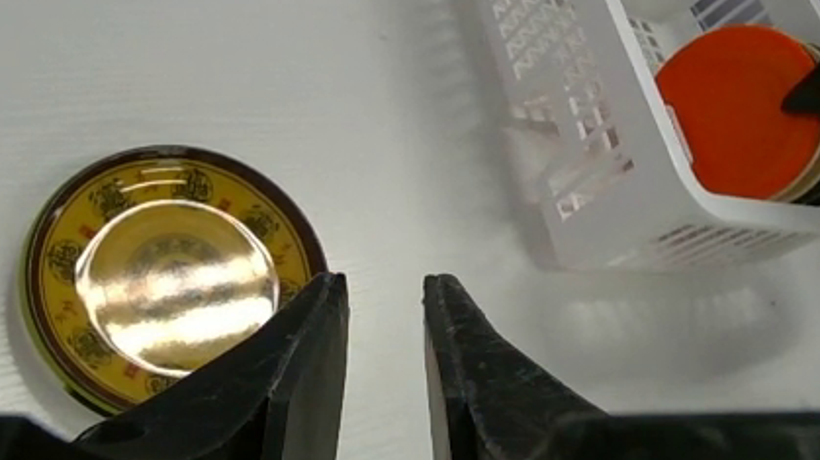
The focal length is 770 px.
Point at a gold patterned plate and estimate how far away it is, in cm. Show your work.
Position in the image: (171, 278)
Opposite edges: (32, 336), (274, 184)
Size in pixels = √((274 - 32)² + (336 - 184)²) = 286 px
True size ≈ 14.5 cm
Depth = focal length × true size / size in pixels = 770 × 14.5 / 286 = 39.0 cm
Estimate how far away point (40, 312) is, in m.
0.338
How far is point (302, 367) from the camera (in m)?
0.096
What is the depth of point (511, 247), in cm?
53.6
